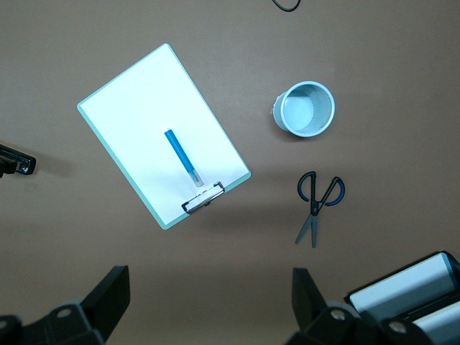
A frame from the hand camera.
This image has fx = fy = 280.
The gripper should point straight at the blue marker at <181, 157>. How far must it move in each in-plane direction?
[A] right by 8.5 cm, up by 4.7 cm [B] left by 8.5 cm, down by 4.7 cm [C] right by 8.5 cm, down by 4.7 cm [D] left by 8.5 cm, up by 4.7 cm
[D] left by 8.5 cm, up by 4.7 cm
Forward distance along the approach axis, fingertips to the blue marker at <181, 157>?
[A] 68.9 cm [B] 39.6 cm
[B] 39.6 cm
